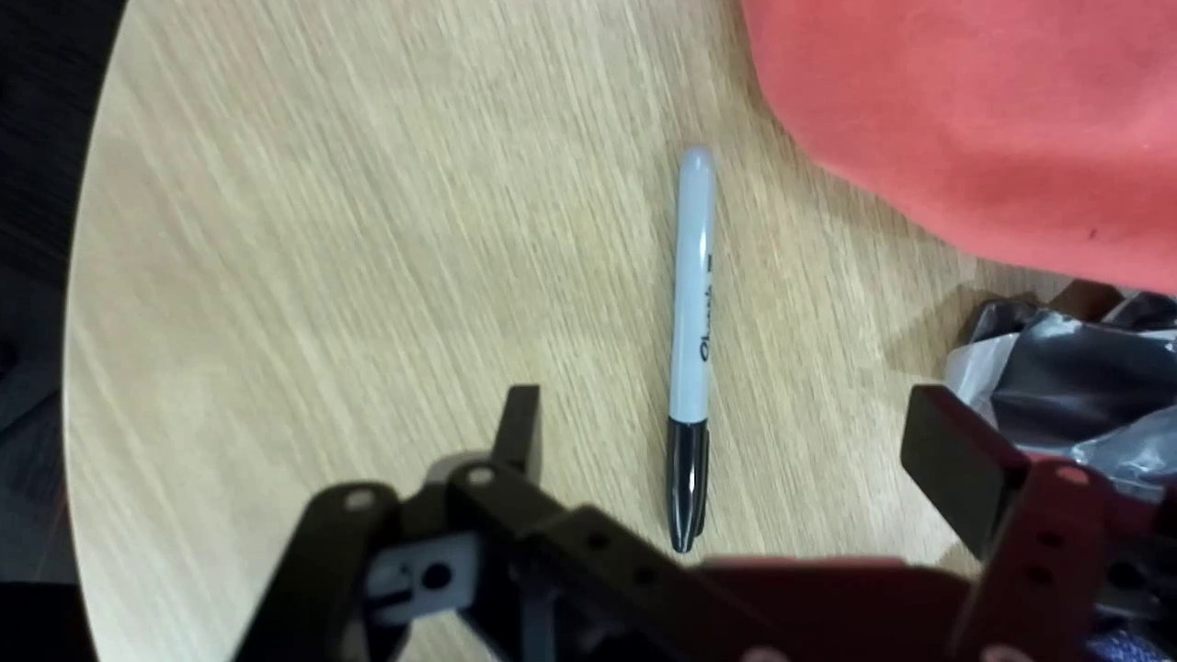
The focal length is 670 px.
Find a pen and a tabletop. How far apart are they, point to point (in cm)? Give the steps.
Pen: at (692, 341), depth ≈ 20.1 cm
Tabletop: at (368, 277), depth ≈ 20.6 cm
Difference in the image plane ≈ 10.0 cm
Depth difference = 20.6 - 20.1 = 0.5 cm
Straight-line distance = √(difference in the image plane² + depth difference²) = √(10.0² + 0.5²) = 10.0 cm
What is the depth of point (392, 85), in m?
0.190
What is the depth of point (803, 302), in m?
0.207
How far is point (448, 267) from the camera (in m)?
0.204
